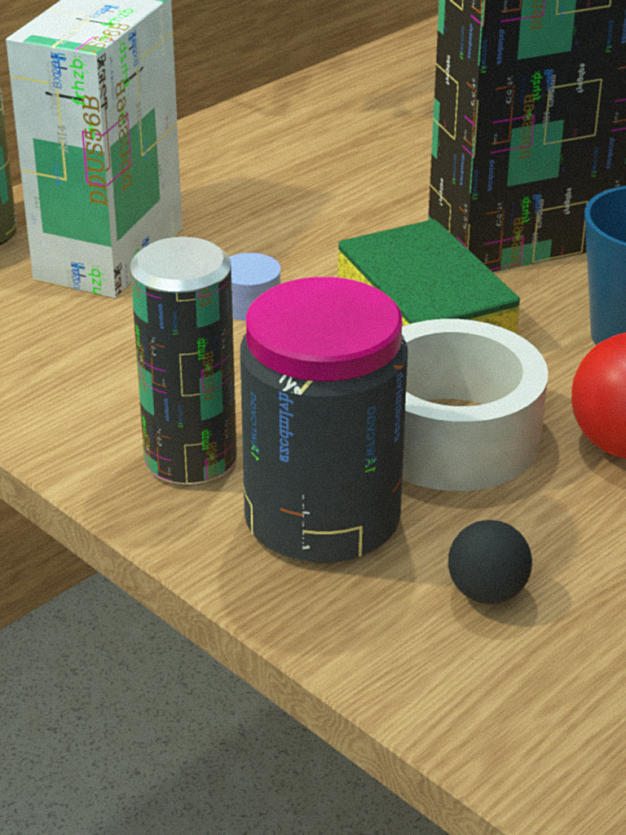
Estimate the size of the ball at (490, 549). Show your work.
Actual span ≈ 4.2 cm
Edge pixels: (490, 519), (490, 603)
Span in the image = 603 − 519 = 84 px
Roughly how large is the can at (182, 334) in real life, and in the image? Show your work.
Actual span ≈ 13.9 cm
Edge pixels: (179, 237), (189, 485)
Span in the image = √((189 − 179)² + (485 − 237)²) = 248 px
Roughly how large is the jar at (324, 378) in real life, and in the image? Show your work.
Actual span ≈ 14.9 cm
Edge pixels: (324, 276), (324, 563)
Span in the image = 563 − 276 = 287 px
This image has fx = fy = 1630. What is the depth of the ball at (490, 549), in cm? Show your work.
Depth = focal length × actual span ÷ span in the image = 1630 × 4.2 ÷ 84 = 81.5 cm
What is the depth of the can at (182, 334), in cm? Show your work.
Depth = focal length × actual span ÷ span in the image = 1630 × 13.9 ÷ 248 = 91.4 cm
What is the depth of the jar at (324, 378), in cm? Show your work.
Depth = focal length × actual span ÷ span in the image = 1630 × 14.9 ÷ 287 = 84.6 cm
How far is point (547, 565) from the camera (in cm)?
86.1
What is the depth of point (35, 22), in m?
1.01
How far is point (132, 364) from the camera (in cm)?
101.3
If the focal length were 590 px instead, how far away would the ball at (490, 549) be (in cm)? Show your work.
Depth = focal length × actual span ÷ span in the image = 590 × 4.2 ÷ 84 = 29.5 cm
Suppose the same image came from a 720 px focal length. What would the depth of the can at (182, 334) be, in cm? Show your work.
Depth = focal length × actual span ÷ span in the image = 720 × 13.9 ÷ 248 = 40.4 cm
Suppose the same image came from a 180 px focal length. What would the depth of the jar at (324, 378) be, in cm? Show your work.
Depth = focal length × actual span ÷ span in the image = 180 × 14.9 ÷ 287 = 9.3 cm
